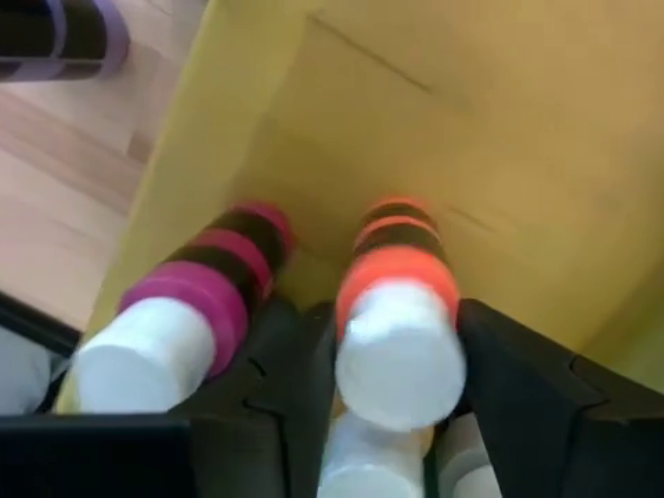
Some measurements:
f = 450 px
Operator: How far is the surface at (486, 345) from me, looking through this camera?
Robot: 8.8 centimetres
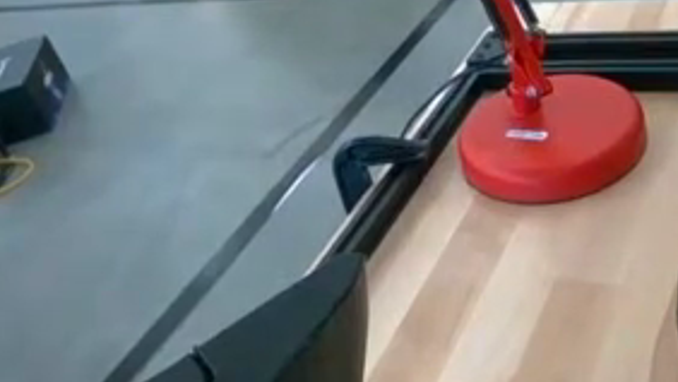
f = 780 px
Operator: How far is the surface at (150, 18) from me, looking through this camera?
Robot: 379.2 centimetres
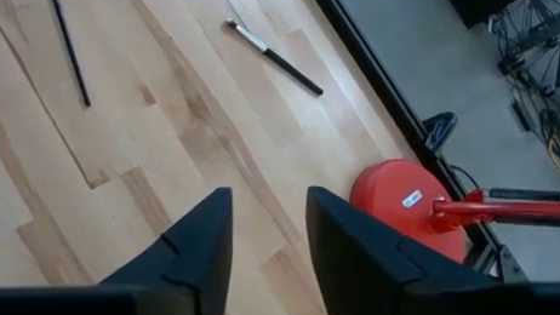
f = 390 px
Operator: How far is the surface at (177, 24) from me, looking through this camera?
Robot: 38.4 centimetres
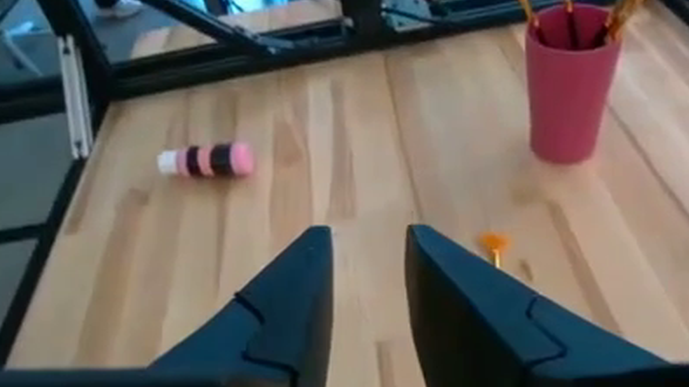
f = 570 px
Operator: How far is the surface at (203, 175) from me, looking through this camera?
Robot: 59.7 centimetres
